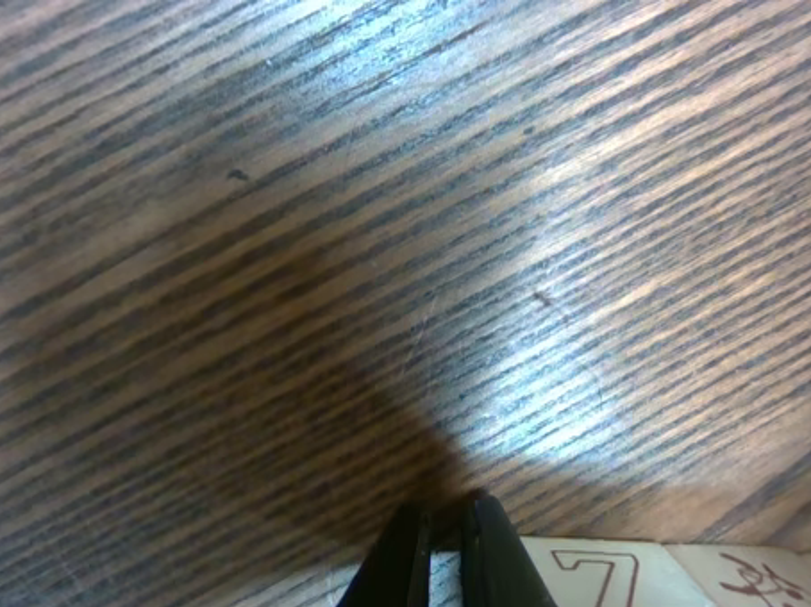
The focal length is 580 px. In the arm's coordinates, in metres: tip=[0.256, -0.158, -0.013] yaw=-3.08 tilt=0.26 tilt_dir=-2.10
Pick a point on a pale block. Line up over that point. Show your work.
Pale block: at (629, 597)
Spot straight below the gripper: (427, 524)
Offset right in the picture ≈ 0.029 m
Offset up in the picture ≈ -0.004 m
Picture right, in the arm's axes = (cos(yaw), sin(yaw)) = (cos(-3.08), sin(-3.08)) = (-0.998, -0.062)
Picture up, in the arm's axes = (-sin(yaw), cos(yaw)) = (0.062, -0.998)
Move = offset right × picture right + offset up × picture up = 0.029 × (-0.998, -0.062) + (-0.004) × (0.062, -0.998) = (-0.029, 0.002) m
Goal = tip + move = (0.256, -0.158) + (-0.029, 0.002) = (0.227, -0.156) m
Distance to move = √((-0.029)² + 0.002²) = 0.029 m
Already lined up (within 0.02 m)? 0.029 ≥ 0.02, so no
